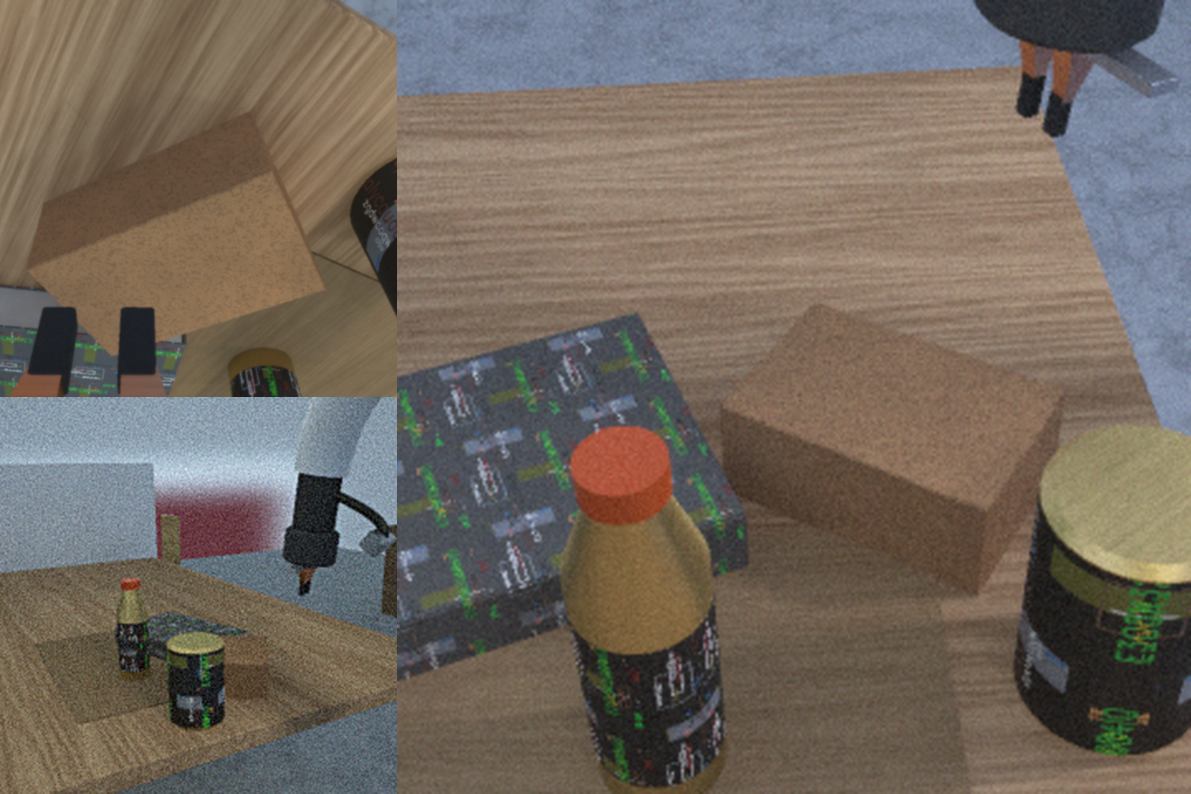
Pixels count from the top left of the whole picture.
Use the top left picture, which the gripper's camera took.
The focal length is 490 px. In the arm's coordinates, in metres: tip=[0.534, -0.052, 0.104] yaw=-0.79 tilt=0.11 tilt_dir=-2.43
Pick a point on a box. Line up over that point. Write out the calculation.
Box: pixel (177, 238)
Where the gripper would land: (122, 64)
Offset right in the picture: about 0.026 m
Offset up in the picture: about -0.061 m
Picture right, in the arm's axes = (cos(yaw), sin(yaw)) = (cos(-0.79), sin(-0.79)) = (0.704, -0.710)
Picture up, in the arm's axes = (-sin(yaw), cos(yaw)) = (0.710, 0.704)
Move = offset right * picture right + offset up * picture up = 0.026 * (0.704, -0.710) + (-0.061) * (0.710, 0.704) = (-0.025, -0.061) m
New position = tip + move = (0.534, -0.052) + (-0.025, -0.061) = (0.509, -0.113) m
Distance to move = sqrt((-0.025)^2 + (-0.061)^2) = 0.066 m
Lined up already (within 0.02 m)? 0.066 >= 0.02, so no
